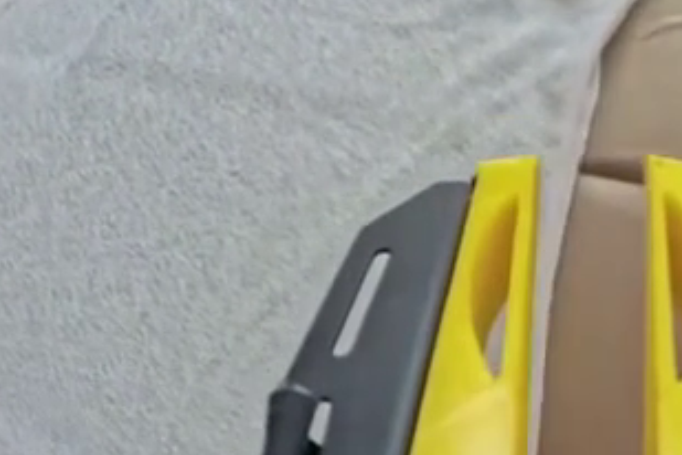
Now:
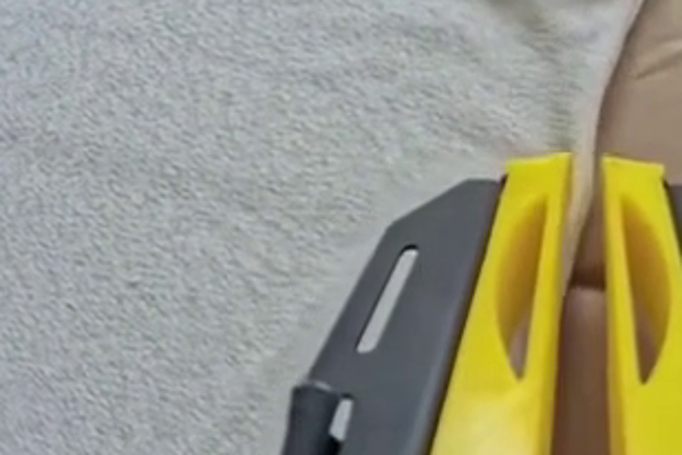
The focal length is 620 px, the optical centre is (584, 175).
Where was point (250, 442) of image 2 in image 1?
[326, 284]
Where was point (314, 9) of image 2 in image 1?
out of view
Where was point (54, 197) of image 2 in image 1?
[161, 111]
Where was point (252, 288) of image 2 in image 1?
[338, 172]
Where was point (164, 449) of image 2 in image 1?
[248, 295]
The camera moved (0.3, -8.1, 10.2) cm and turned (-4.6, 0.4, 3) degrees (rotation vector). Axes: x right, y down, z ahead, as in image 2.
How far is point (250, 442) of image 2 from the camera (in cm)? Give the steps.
Same point in image 1: (326, 284)
Lens distortion: too large to triangulate
Depth: about 25.4 cm
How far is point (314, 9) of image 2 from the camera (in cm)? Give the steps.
Same point in image 1: out of view, so can't triangulate
Depth: about 35.1 cm
